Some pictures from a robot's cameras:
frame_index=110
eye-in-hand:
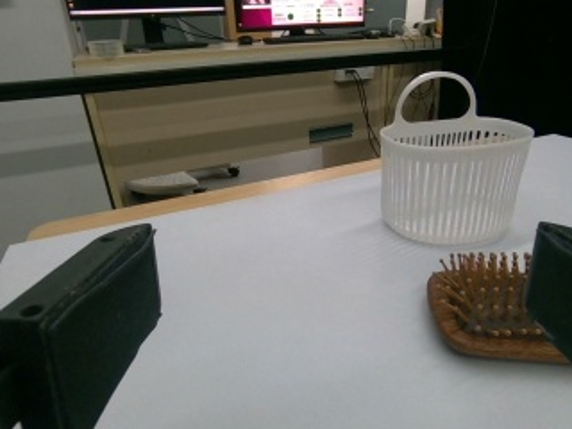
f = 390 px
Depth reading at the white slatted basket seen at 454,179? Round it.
about 12 inches
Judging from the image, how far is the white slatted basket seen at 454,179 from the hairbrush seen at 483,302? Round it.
about 4 inches
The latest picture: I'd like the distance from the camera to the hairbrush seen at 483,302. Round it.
about 9 inches
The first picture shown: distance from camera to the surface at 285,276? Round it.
about 12 inches
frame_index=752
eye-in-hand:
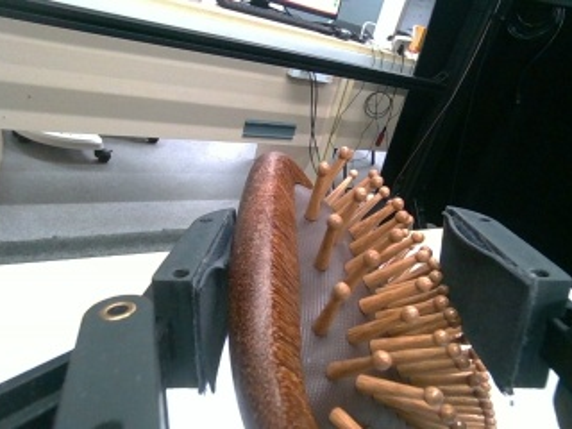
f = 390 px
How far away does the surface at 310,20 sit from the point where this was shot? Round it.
about 60 inches
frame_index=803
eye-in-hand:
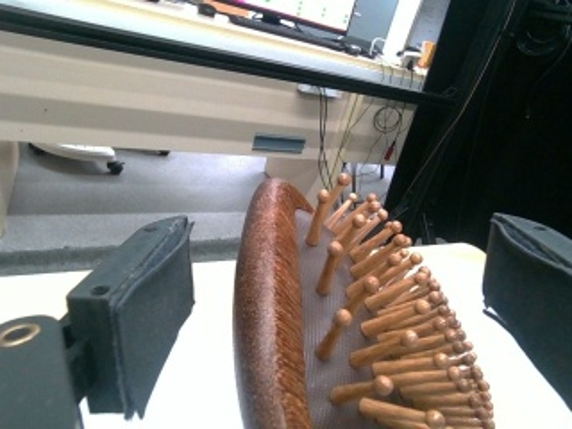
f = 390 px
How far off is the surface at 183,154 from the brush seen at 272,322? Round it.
about 82 inches
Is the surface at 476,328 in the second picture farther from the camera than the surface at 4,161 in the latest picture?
no
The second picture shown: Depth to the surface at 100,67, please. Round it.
about 43 inches
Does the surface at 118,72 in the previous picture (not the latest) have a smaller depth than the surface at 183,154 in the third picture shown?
yes
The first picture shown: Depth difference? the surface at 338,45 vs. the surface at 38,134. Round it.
about 11 inches
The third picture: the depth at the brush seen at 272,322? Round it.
about 3 inches
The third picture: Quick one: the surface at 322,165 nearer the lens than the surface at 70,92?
no
